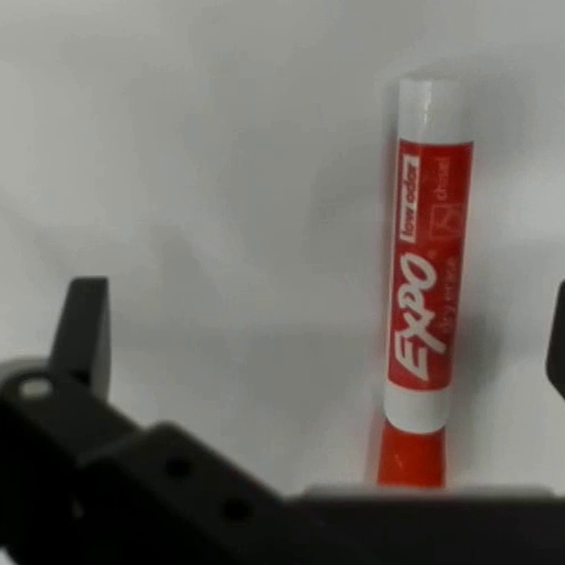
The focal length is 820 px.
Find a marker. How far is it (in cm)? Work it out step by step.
Position in the image: (432, 143)
Edges: (390, 280), (460, 285)
Apparent span = sqrt((460 - 390)^2 + (285 - 280)^2) = 70 px
Physical span: about 1.7 cm
Depth = focal length * physical span / apparent span = 820 * 1.7 / 70 = 19.9 cm
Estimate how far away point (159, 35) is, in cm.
20.7
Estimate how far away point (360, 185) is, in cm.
21.8
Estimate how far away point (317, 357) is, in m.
0.234
